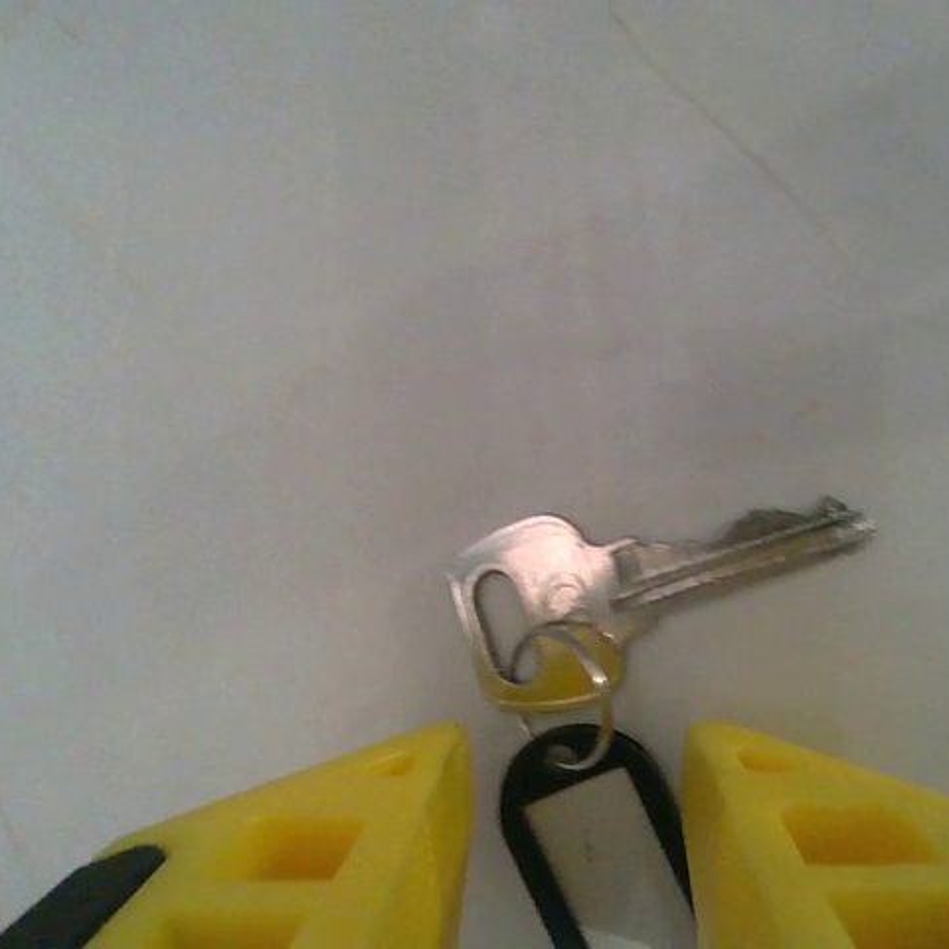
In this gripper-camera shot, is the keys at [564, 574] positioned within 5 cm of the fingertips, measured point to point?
Yes
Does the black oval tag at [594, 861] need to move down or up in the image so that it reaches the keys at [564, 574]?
Up
